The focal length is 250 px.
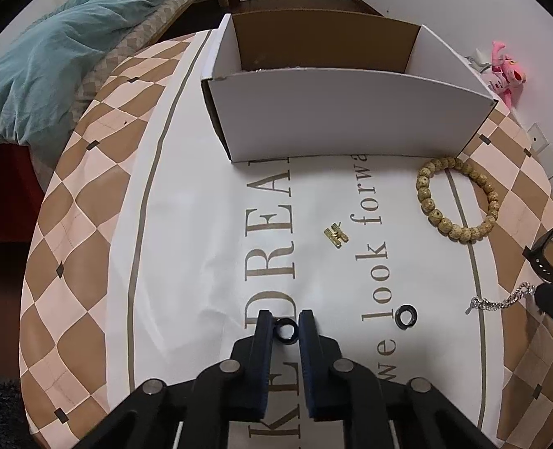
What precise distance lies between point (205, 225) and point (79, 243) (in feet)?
0.36

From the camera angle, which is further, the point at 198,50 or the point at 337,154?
the point at 198,50

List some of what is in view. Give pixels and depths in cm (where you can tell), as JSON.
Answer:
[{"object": "white cardboard box", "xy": [347, 111], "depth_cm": 13.1}, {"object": "black ring", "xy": [287, 330]}]

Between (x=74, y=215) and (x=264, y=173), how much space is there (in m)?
0.16

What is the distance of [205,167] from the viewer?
169mm

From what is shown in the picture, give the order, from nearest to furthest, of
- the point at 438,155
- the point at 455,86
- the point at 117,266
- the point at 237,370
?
the point at 237,370 → the point at 455,86 → the point at 117,266 → the point at 438,155

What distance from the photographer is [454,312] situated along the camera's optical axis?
0.391 feet

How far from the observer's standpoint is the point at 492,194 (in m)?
0.15

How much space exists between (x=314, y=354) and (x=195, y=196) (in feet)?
0.40

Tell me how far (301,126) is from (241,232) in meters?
0.07

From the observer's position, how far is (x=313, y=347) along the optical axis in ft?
0.29

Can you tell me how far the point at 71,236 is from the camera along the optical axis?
15.5 cm

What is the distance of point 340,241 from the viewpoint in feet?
0.47

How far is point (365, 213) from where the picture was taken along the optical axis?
0.487 feet

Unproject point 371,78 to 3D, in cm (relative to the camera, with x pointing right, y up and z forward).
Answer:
(4.7, 7.6, 10.7)

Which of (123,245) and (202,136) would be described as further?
(202,136)

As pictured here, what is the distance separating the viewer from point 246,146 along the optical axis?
0.508ft

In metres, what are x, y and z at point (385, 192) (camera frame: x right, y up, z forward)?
(0.071, 0.022, 0.154)
